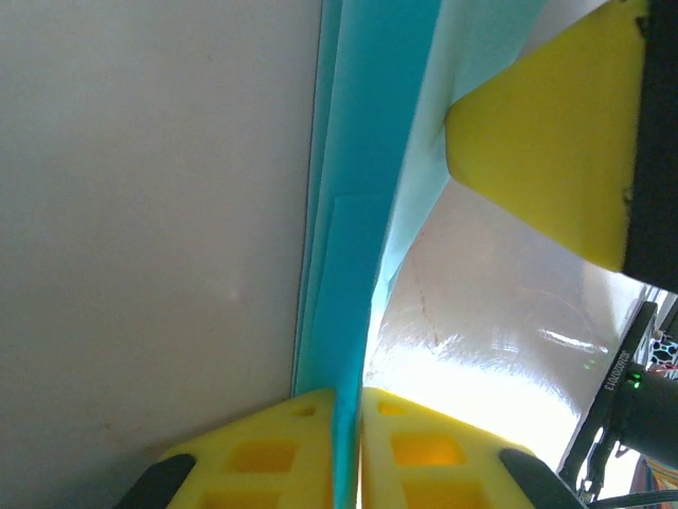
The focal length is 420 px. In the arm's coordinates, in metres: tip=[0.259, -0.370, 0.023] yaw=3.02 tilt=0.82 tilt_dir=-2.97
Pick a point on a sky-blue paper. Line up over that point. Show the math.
Sky-blue paper: pixel (396, 58)
Going straight down, the gripper lands at: (346, 409)
Error right in the picture ~ 0.007 m
Error up in the picture ~ 0.072 m
Picture right, in the arm's axes = (cos(yaw), sin(yaw)) = (cos(3.02), sin(3.02)) = (-0.993, 0.121)
Picture up, in the arm's axes = (-sin(yaw), cos(yaw)) = (-0.121, -0.993)
Move = error right * picture right + error up * picture up = 0.007 * (-0.993, 0.121) + 0.072 * (-0.121, -0.993) = (-0.016, -0.071) m
New position = tip + move = (0.259, -0.370) + (-0.016, -0.071) = (0.243, -0.441) m
Distance to move = sqrt((-0.016)**2 + (-0.071)**2) = 0.073 m
Already lined up (within 0.02 m)? 0.073 >= 0.02, so no
